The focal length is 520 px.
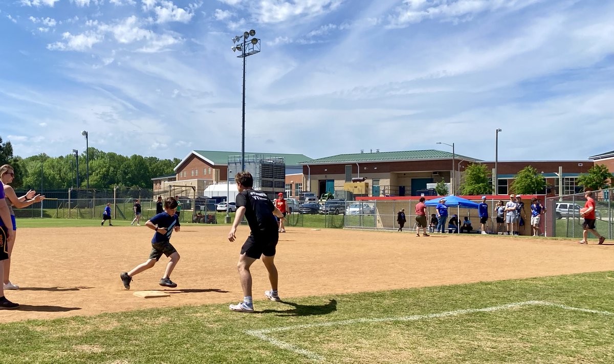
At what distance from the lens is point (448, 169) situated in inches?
2694

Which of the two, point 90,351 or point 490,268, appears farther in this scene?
point 490,268

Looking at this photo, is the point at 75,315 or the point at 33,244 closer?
the point at 75,315

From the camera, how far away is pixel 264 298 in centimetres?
807

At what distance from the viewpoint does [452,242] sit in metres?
20.9

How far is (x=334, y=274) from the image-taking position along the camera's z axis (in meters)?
11.1

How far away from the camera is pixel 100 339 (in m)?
5.33

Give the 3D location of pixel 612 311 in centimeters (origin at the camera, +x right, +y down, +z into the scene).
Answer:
(414, 175, 703)

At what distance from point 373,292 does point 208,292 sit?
276 centimetres

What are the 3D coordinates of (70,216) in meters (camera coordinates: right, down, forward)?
(-22.53, 3.30, 49.56)

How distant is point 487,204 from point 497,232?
2958 millimetres

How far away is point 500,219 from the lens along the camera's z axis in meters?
28.2

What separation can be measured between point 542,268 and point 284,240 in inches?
448

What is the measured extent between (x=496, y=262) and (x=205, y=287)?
807cm

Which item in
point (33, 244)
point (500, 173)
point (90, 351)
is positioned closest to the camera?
point (90, 351)

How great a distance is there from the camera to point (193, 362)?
4625 millimetres

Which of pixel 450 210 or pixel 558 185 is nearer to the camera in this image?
pixel 450 210

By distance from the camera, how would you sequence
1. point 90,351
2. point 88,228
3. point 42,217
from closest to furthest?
point 90,351, point 88,228, point 42,217

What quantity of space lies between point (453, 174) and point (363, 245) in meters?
50.6

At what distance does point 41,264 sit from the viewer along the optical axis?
41.1 ft

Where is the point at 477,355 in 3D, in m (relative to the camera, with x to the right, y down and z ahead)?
(1.63, 1.66, 4.96)

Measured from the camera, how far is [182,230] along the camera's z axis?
29172 millimetres

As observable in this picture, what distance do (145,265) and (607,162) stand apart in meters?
75.7
